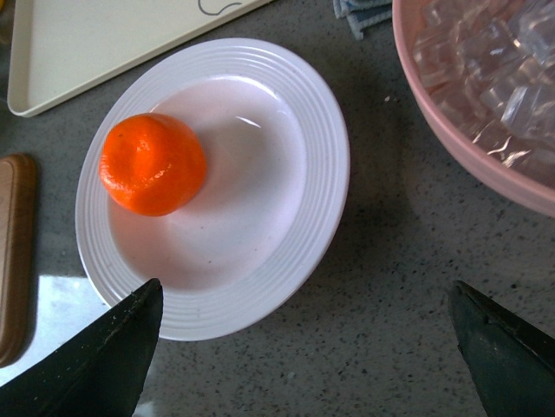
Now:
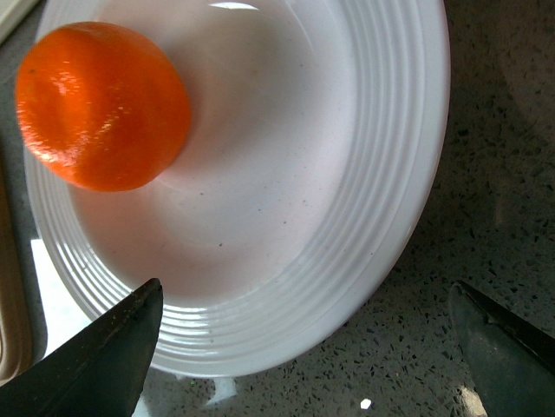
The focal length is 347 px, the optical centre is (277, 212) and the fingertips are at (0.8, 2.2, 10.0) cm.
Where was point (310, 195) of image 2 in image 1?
[273, 234]
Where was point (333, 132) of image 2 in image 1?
[291, 200]
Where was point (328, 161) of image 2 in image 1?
[286, 215]
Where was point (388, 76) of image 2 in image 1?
[321, 175]
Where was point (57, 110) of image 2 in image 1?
[130, 160]
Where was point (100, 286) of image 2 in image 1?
[119, 279]
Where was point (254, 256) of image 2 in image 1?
[232, 268]
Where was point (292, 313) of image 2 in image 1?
[254, 298]
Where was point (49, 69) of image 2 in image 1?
[132, 137]
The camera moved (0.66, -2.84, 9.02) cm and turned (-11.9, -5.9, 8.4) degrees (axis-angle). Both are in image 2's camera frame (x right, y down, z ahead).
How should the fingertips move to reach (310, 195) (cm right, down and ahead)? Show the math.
Match in image 1: (273, 234)
Lens distortion: small
Corrected for the turn = (273, 234) rotated by (11.9, 5.9, -8.4) degrees = (307, 159)
Disparity in y = 159 - 195 = -36 px
Pixels from centre = 159 - 212 = -53 px
Depth = (focal length · move down - pixels from centre · move ahead) / disparity = (347 · (-2.84) - (-53) · 9.02) / (-36) = (-985.48 - (-478.06)) / (-36) = -507.42 / (-36) = 14.1 cm
Right of the camera = (x - centre x) · depth / focal length = (310 - 277) · 14.1 / 347 = 1.3 cm
Down from the camera = (y - centre y) · depth / focal length = (195 - 212) · 14.1 / 347 = -0.7 cm
From the fingertips = (right, down, depth) - fingertips = (1.3, -0.7, 14.1) - (0.8, 2.2, 10.0) = (0.5, -2.9, 4.1) cm
Would closing now pinch that exact spot? no
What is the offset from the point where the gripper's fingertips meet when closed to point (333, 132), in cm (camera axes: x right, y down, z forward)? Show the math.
Match in image 1: (291, 200)
Lens distortion: small, but there's too little parallax to triangulate reliably
Depth ≈ 13.6 cm
Right of the camera = (x - centre x) · depth / focal length = (333 - 277) · 13.6 / 347 = 2.2 cm
Down from the camera = (y - centre y) · depth / focal length = (132 - 212) · 13.6 / 347 = -3.1 cm
From the fingertips = (right, down, depth) - fingertips = (2.2, -3.1, 13.6) - (0.8, 2.2, 10.0) = (1.4, -5.3, 3.6) cm
Would closing now pinch that exact spot? no
